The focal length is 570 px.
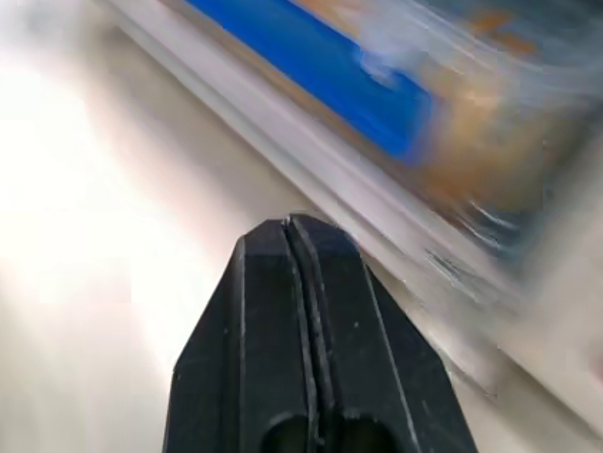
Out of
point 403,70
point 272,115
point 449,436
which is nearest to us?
point 449,436

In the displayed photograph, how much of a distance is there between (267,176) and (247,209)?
0.02 m

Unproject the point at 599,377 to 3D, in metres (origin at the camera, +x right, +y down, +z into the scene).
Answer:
(0.071, 0.036, 0.143)

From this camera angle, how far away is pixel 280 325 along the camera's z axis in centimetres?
6.7

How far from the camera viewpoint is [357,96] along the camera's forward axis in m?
0.17

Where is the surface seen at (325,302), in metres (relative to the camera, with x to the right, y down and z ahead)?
(0.003, 0.009, 0.069)

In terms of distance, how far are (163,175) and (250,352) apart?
174 mm

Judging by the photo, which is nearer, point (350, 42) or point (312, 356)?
point (312, 356)

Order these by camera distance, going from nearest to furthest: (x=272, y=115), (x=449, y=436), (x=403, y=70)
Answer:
(x=449, y=436) → (x=403, y=70) → (x=272, y=115)

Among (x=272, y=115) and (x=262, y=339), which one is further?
(x=272, y=115)

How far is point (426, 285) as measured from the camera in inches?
6.79

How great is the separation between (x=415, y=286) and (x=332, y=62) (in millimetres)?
74

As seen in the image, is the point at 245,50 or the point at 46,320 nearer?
the point at 46,320

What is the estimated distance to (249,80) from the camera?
21.4 centimetres

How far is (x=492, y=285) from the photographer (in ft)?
0.53

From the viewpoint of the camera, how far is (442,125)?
0.524ft

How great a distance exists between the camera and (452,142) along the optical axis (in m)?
0.16

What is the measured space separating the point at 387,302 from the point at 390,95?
106mm

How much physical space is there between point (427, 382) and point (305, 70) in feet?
0.45

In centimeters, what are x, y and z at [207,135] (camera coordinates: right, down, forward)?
(-4.1, -4.1, 24.5)

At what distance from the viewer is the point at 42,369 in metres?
0.16

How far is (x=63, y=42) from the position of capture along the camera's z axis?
10.94 inches

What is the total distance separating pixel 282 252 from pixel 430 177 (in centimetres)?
10.3
